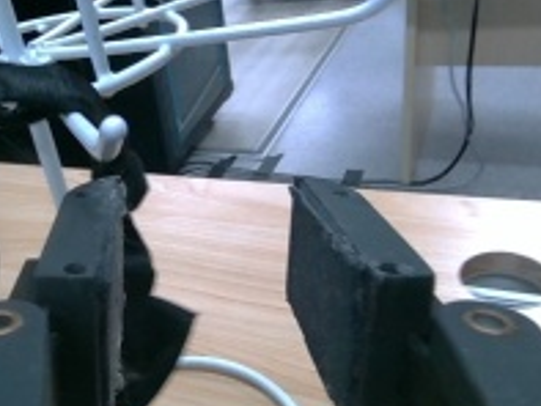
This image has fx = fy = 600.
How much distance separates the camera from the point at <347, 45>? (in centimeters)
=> 258.7 centimeters
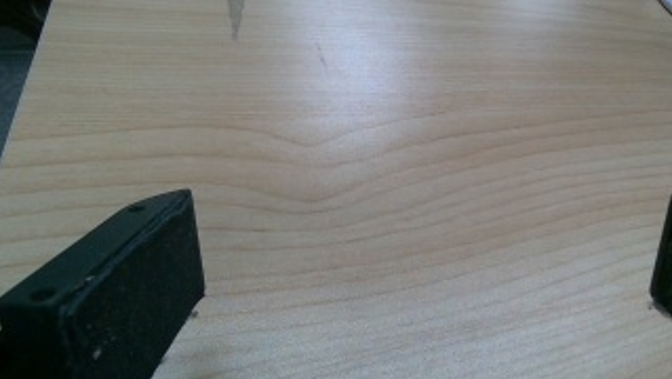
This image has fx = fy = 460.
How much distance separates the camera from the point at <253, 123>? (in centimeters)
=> 16.7 centimeters
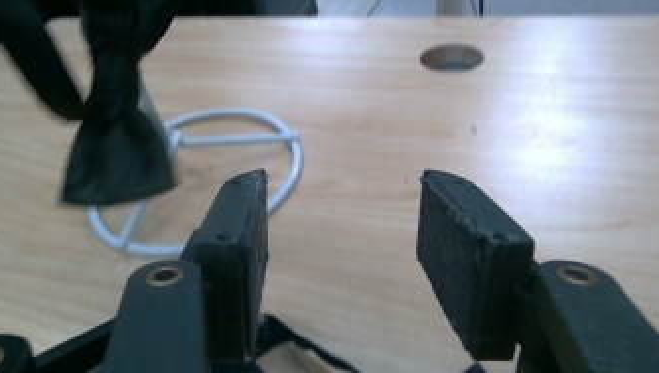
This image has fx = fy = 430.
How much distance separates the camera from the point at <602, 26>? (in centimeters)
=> 35.7 centimeters
